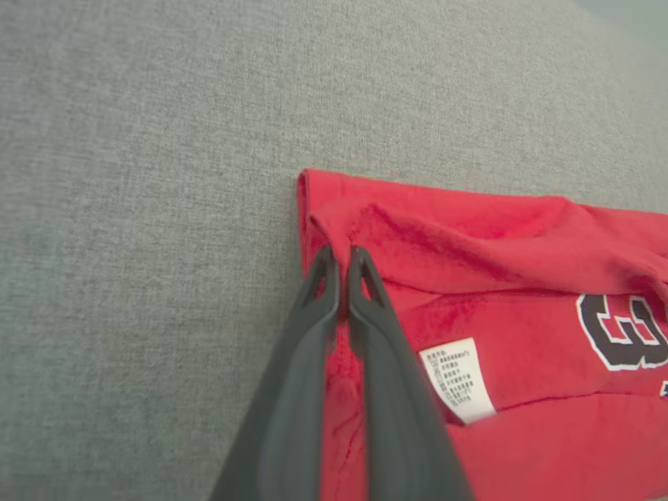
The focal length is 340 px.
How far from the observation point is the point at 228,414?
0.115 metres

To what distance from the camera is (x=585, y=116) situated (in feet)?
0.784

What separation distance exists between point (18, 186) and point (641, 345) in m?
0.294

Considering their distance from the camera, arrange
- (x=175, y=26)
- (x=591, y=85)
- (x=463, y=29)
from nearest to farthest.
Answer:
(x=175, y=26)
(x=463, y=29)
(x=591, y=85)

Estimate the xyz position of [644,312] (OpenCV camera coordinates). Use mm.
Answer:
(186, 37, 197)

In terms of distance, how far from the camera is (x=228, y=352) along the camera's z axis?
0.389 ft

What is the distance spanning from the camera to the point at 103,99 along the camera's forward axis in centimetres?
12.3

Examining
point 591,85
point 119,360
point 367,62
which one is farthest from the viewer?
point 591,85

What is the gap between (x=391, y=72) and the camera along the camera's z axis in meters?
0.178

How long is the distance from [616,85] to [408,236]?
0.292m

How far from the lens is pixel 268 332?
0.408 feet

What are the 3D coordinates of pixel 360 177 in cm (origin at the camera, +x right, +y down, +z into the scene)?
(1.2, -3.2, 14.5)

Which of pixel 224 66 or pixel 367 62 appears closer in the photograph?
pixel 224 66

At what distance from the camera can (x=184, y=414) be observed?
110mm

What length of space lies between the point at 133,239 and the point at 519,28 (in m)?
0.298

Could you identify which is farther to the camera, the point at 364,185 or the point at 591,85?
the point at 591,85

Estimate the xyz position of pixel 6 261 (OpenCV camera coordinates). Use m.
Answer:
(-0.102, 0.004, 0.101)

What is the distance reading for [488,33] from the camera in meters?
0.225

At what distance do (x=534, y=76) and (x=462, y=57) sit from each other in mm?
65

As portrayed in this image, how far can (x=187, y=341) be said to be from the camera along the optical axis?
0.376 feet

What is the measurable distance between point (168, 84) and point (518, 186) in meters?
0.184

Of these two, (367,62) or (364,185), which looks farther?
(367,62)

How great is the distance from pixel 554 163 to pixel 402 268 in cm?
14.5
